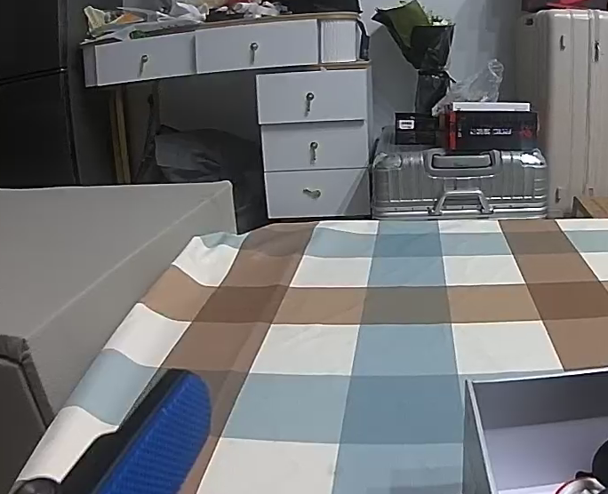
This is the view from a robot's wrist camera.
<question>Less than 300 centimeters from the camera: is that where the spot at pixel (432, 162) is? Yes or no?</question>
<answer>Yes</answer>
